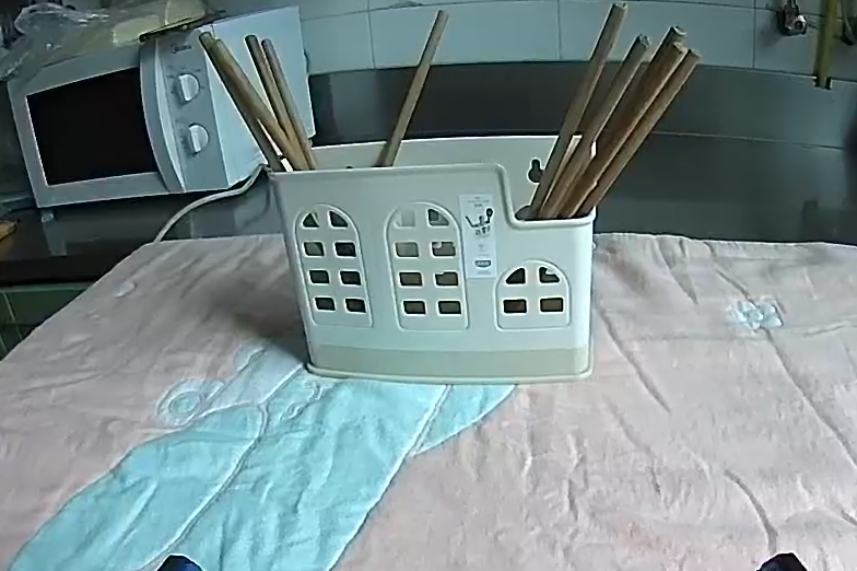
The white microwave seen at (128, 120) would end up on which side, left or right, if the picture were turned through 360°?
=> left
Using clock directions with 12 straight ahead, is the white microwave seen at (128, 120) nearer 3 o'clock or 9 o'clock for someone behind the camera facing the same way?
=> 9 o'clock
